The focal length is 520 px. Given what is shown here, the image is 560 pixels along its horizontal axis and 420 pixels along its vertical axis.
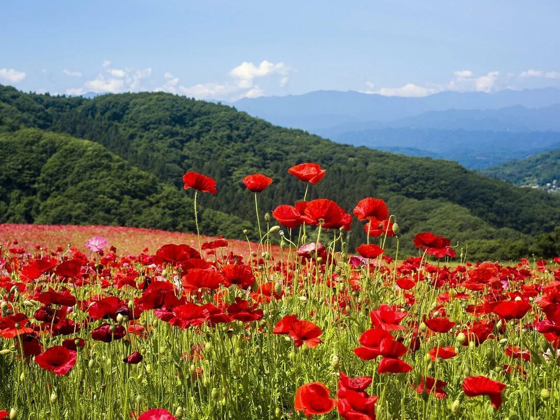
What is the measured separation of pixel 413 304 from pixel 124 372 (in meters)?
1.92

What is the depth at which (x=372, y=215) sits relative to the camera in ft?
9.73

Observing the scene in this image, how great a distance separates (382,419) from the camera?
2.12 metres

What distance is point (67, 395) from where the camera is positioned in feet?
8.58

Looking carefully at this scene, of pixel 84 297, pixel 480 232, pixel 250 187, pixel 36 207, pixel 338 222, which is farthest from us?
pixel 480 232

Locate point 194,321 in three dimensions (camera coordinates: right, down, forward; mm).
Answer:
(-366, 481, 2264)

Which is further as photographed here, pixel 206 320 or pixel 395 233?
pixel 395 233

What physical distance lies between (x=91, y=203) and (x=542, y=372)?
64.8m

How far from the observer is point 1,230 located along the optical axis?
2197cm

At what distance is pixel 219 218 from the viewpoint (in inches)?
2463

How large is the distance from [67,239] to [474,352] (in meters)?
22.4

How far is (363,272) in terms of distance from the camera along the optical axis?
12.4 ft

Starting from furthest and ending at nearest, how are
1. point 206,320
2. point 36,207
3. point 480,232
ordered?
1. point 480,232
2. point 36,207
3. point 206,320

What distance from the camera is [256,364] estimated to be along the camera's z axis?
2.92 metres

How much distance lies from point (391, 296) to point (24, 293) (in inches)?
112

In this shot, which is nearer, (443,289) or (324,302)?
(324,302)

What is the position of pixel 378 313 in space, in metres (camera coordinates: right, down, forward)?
(0.38, 0.40, 2.00)

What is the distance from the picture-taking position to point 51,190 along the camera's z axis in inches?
2585

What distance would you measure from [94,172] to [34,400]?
225 ft

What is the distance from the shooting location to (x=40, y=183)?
6565cm

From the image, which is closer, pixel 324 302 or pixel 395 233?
pixel 395 233

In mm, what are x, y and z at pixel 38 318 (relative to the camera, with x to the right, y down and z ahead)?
(-1223, 553, 2692)

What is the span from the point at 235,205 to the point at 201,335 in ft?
230
